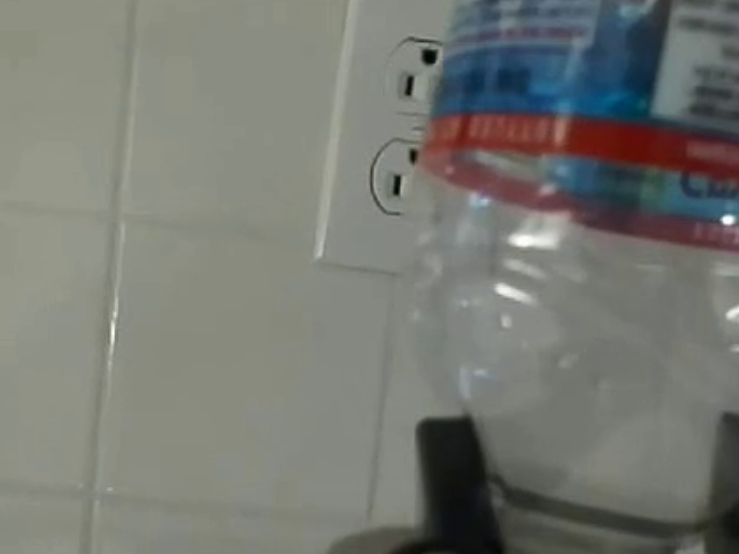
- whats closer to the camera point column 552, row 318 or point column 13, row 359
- Point column 552, row 318 is closer.
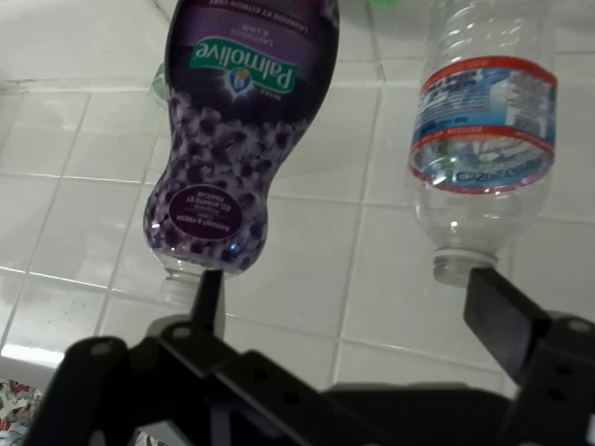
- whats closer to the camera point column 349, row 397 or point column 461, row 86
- Point column 349, row 397 is closer.
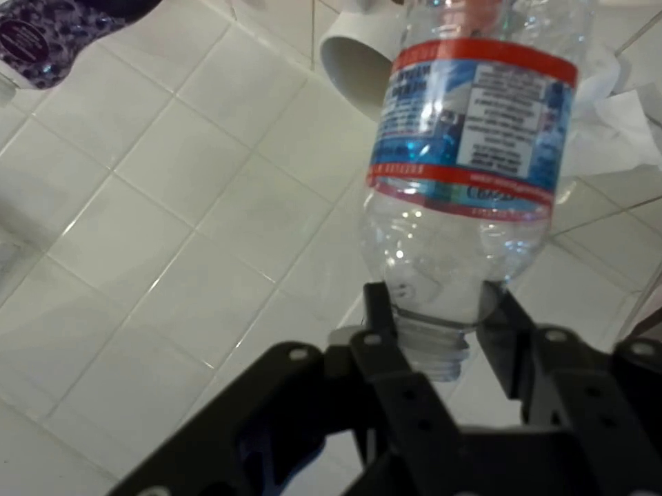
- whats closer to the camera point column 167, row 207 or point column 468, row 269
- Point column 468, row 269 is closer.
